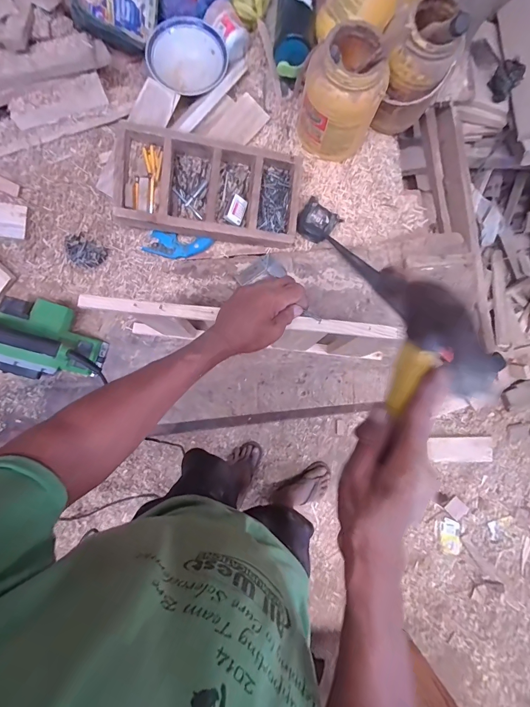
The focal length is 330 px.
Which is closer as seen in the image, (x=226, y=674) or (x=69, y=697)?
(x=69, y=697)

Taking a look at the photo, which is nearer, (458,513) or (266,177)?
(266,177)

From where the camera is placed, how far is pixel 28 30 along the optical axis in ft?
2.09

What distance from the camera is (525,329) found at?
1349 mm

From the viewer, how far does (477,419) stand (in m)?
1.38

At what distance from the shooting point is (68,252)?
0.71m

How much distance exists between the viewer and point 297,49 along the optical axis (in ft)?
2.25

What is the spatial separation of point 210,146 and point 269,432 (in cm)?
111.3

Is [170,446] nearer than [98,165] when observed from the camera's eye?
No

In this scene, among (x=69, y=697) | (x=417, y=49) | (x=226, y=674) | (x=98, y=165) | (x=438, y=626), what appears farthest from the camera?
(x=438, y=626)

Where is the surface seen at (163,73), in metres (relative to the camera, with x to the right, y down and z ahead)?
(-0.225, -0.621, 0.714)

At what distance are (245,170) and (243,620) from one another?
0.77m

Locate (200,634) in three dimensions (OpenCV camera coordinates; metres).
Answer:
(-0.051, 0.221, 0.262)

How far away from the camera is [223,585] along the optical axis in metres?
0.33

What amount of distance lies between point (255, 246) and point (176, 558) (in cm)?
63.5

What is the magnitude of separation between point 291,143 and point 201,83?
0.800 feet

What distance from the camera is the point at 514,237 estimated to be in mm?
1372

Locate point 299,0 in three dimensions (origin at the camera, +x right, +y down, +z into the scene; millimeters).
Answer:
(72, -750, 684)

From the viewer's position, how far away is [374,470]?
29.0cm

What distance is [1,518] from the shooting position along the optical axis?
0.790 ft

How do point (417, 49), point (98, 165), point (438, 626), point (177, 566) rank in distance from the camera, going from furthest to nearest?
point (438, 626), point (98, 165), point (417, 49), point (177, 566)

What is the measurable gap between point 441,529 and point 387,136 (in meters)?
1.47

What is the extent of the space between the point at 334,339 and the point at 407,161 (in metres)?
0.88
